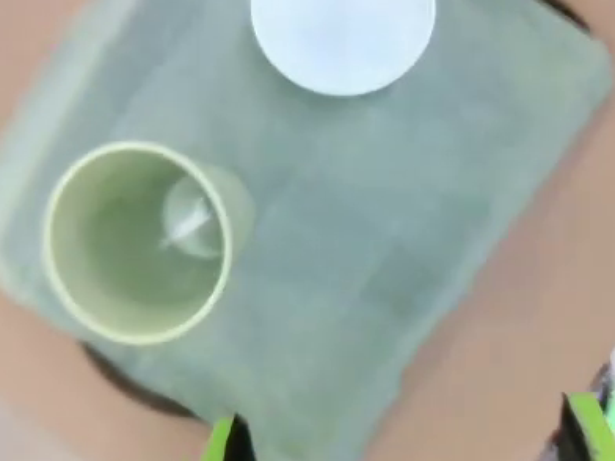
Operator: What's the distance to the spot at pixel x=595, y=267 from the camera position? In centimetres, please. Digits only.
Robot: 40.7
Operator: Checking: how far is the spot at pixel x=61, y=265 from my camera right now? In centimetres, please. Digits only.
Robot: 24.8
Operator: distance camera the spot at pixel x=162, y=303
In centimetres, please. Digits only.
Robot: 31.6
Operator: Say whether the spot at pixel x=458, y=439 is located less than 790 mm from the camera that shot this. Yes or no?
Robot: Yes
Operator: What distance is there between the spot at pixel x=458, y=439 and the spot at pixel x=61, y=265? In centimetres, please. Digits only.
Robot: 33.1
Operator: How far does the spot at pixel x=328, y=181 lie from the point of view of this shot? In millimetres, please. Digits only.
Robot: 397
